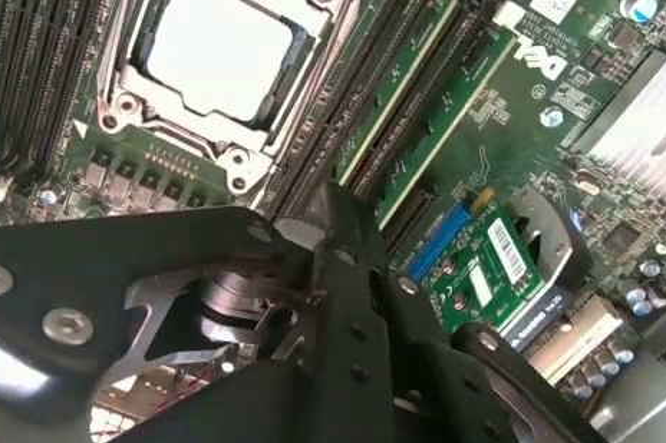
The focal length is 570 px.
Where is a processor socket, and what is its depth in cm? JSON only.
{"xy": [233, 23], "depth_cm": 19.5}
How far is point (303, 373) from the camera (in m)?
0.087
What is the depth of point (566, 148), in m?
0.221
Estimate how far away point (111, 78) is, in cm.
21.0
